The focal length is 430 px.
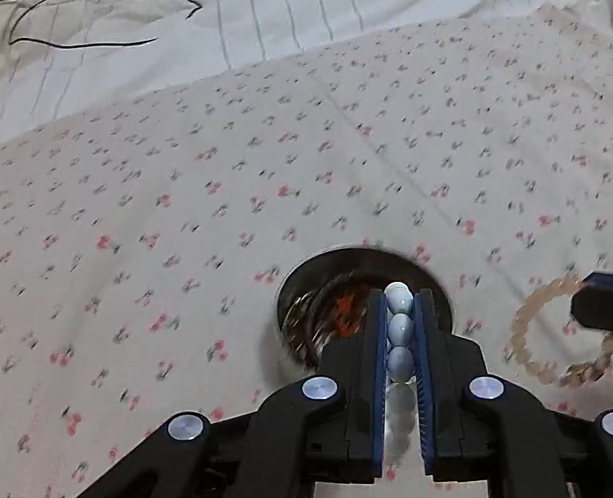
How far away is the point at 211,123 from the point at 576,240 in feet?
1.166

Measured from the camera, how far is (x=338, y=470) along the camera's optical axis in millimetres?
72

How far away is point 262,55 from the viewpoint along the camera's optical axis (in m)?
0.563

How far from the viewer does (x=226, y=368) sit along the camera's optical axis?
0.252m

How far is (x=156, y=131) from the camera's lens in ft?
1.370

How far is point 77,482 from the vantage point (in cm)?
20.2

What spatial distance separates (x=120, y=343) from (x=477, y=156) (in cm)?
33.2

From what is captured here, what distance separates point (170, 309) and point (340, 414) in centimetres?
22.1

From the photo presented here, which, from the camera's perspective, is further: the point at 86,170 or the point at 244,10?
the point at 244,10

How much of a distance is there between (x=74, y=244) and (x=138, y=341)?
108 millimetres

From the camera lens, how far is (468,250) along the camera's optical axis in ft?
0.968

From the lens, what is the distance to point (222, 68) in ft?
1.761

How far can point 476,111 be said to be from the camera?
1.353 feet

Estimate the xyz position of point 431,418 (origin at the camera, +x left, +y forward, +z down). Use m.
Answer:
(-0.023, 0.077, 0.033)

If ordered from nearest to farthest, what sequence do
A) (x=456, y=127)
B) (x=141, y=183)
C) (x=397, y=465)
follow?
(x=397, y=465)
(x=141, y=183)
(x=456, y=127)

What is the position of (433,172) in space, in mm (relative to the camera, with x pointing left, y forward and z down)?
(-109, 357, -66)

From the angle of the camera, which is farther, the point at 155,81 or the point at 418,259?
the point at 155,81

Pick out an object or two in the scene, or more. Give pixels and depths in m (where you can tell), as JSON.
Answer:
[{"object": "rumpled striped duvet", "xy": [256, 5], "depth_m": 0.588}, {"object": "black cable", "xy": [83, 45]}, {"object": "white bead bracelet", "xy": [398, 331]}]
